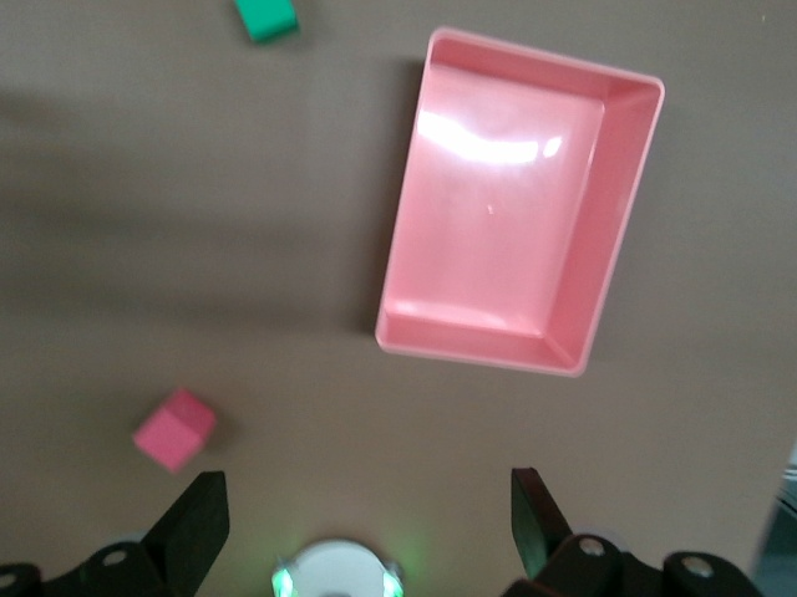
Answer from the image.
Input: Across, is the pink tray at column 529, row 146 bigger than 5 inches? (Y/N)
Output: Y
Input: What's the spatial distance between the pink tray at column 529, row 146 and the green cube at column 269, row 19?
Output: 12.4 inches
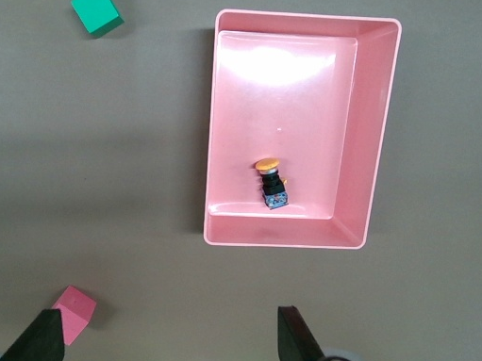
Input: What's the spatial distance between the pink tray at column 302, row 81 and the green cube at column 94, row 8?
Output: 12.8 inches
